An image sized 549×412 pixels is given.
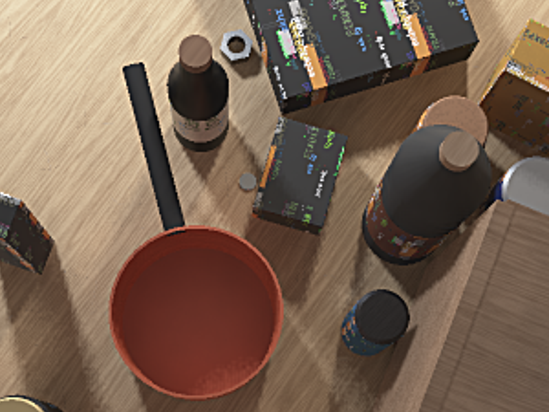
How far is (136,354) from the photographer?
1.173m

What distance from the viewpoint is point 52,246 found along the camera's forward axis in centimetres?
119.4

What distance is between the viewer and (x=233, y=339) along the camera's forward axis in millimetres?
1181

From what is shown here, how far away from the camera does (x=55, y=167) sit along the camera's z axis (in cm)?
121.7

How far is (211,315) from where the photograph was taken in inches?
46.65

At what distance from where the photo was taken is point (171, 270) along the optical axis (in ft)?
3.917
